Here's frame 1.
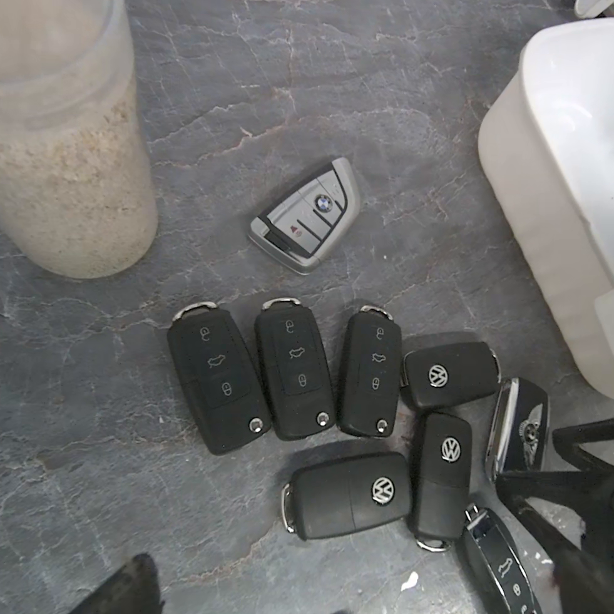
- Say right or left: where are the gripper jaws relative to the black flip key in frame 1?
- Left
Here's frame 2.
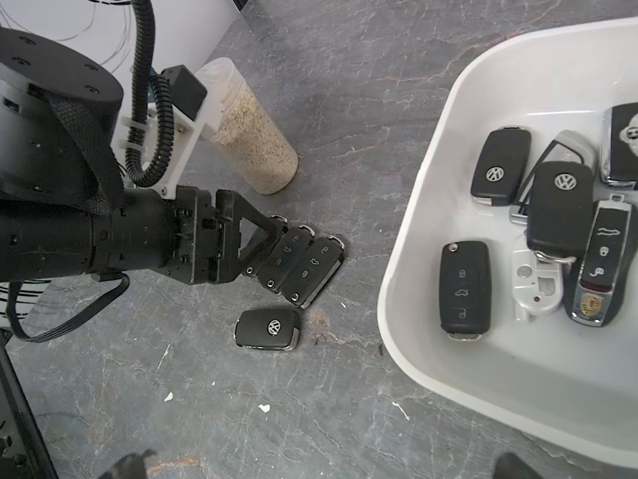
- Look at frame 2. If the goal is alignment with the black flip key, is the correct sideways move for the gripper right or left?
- Right
